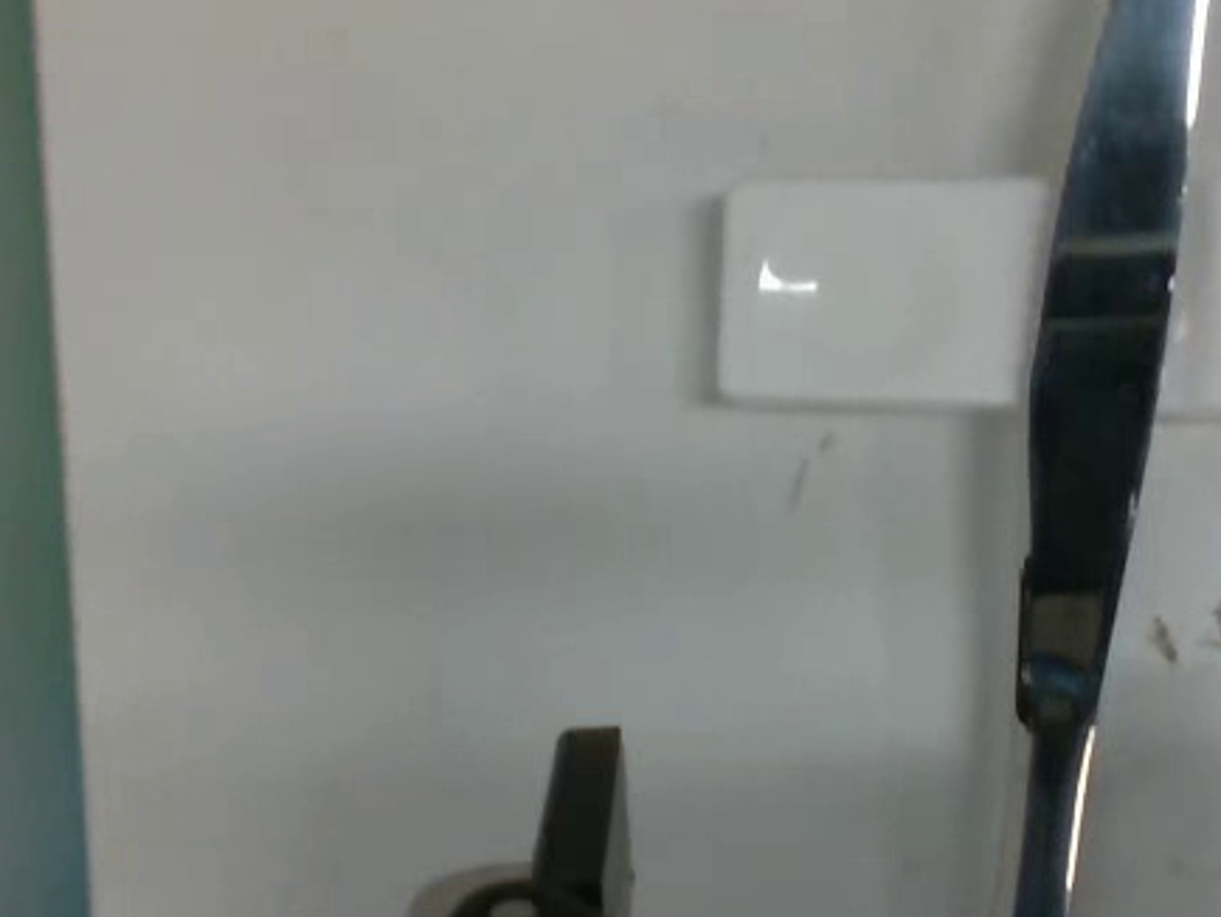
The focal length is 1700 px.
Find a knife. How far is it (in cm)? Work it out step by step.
Location: (1107, 431)
Opposite edges: (1028, 449), (1145, 466)
Size in pixels = √((1145 - 1028)² + (466 - 449)²) = 118 px
Actual size ≈ 1.6 cm
Distance from the camera = focal length · actual size / size in pixels = 1700 · 1.6 / 118 = 23.1 cm
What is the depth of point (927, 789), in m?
0.26
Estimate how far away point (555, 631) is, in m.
0.27
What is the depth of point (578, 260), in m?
0.26
